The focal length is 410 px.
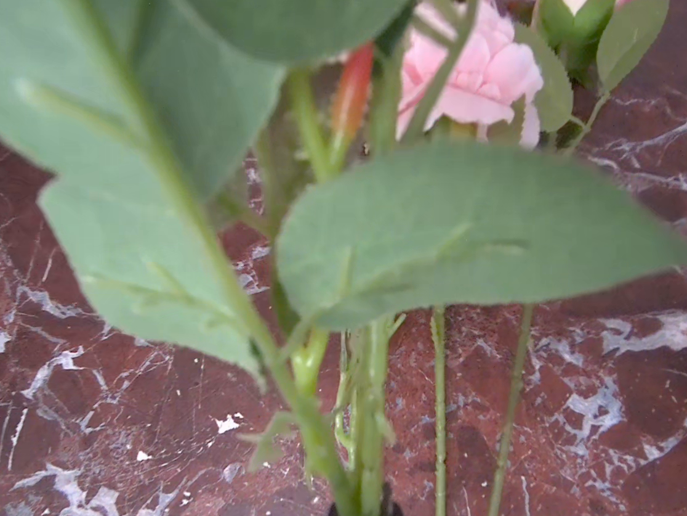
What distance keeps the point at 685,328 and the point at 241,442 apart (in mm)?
235

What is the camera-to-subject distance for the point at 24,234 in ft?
0.909

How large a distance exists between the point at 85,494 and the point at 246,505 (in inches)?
3.67

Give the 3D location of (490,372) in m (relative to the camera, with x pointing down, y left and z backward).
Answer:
(0.055, -0.076, -0.209)

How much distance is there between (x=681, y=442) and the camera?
0.187 m

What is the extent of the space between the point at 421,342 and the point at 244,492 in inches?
4.68

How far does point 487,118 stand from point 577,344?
121mm

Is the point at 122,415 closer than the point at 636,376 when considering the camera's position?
No

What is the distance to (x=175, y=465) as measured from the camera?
22.5 cm

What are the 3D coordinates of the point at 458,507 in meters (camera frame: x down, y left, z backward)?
(0.115, -0.057, -0.196)

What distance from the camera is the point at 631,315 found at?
0.204 metres

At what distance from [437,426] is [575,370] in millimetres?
75

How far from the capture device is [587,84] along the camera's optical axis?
22.8 centimetres

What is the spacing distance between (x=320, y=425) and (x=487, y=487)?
161mm

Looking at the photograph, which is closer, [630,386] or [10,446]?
[630,386]

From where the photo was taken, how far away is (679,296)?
20.2 cm

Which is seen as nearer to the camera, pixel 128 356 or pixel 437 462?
pixel 437 462

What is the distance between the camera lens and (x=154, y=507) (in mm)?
222

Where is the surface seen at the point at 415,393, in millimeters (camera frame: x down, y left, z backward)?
(66, -38, -212)

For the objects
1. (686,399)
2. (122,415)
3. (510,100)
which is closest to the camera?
(510,100)

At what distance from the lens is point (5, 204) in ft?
0.935

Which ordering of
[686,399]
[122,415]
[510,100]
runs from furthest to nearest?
1. [122,415]
2. [686,399]
3. [510,100]

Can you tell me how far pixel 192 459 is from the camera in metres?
0.224
